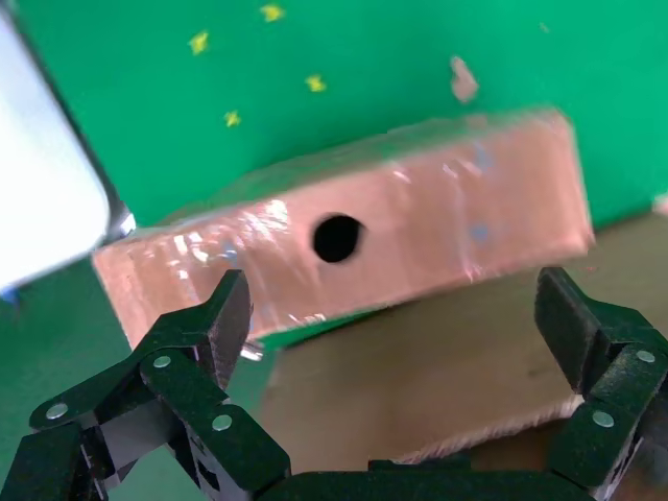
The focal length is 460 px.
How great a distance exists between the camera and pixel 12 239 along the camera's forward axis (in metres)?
0.469

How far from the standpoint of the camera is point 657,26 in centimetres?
35.0

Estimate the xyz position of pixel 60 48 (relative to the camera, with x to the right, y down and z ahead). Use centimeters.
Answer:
(-23.2, -17.2, 40.3)

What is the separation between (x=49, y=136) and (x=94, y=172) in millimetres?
48

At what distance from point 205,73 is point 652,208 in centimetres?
41.6

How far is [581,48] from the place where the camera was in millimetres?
360

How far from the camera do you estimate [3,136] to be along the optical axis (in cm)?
43.5

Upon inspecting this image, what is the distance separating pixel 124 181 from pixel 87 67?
9.9 centimetres

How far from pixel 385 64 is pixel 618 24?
191 millimetres

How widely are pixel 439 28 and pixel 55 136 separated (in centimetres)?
35.3

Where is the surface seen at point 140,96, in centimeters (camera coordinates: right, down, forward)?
(-16.8, -13.5, 41.0)

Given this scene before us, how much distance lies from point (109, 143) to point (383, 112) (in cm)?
24.8

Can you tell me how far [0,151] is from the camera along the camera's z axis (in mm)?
440

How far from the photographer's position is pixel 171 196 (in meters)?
0.436

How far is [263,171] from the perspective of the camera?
15.41 inches

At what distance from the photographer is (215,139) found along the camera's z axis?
41.5 cm

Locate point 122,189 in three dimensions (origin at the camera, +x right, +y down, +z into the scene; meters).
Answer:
(-0.195, -0.056, 0.436)

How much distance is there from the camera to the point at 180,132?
41.6 cm
